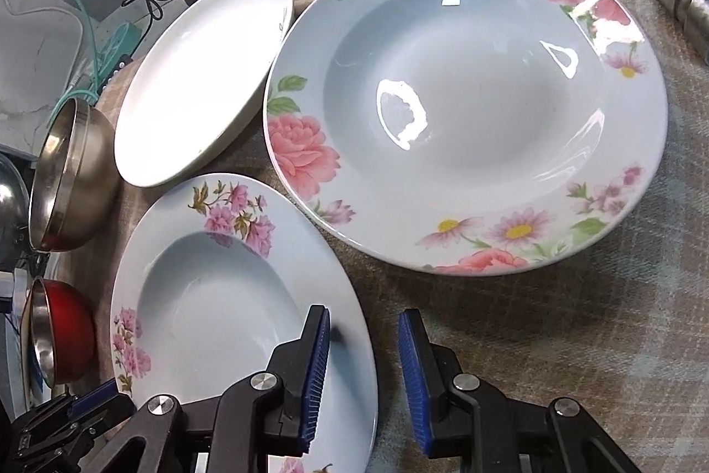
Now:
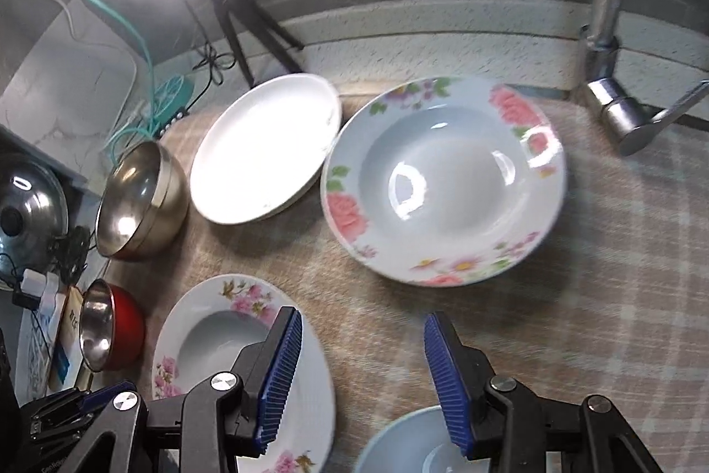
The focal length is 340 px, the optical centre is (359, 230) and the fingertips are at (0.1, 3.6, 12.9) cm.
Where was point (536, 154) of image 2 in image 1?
[608, 43]
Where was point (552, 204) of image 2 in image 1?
[654, 119]
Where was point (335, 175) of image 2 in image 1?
[283, 90]
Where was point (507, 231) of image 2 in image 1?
[580, 167]
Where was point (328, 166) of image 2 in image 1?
[272, 78]
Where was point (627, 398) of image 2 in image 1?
out of view
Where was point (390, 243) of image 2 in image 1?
[380, 194]
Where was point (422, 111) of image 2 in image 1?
out of view
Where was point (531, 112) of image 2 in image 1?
out of view
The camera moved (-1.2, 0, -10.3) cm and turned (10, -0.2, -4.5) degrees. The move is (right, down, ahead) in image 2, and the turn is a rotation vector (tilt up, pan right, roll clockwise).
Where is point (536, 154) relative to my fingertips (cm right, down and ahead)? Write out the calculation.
In image 1: (608, 43)
Lens distortion: too large to triangulate
Estimated depth ≈ 21.8 cm
Right of the camera ≈ 12.9 cm
Down from the camera ≈ -5.5 cm
From the fingertips = (right, down, depth) − fingertips = (12.9, -5.5, 21.8) − (0.1, 3.6, 12.9) = (12.8, -9.1, 8.9) cm
Between the fingers? no
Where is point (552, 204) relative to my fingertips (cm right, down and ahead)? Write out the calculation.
In image 1: (654, 119)
Lens distortion: too large to triangulate
Estimated depth ≈ 19.2 cm
Right of the camera ≈ 12.4 cm
Down from the camera ≈ -1.7 cm
From the fingertips = (right, down, depth) − fingertips = (12.4, -1.7, 19.2) − (0.1, 3.6, 12.9) = (12.3, -5.3, 6.3) cm
Between the fingers? no
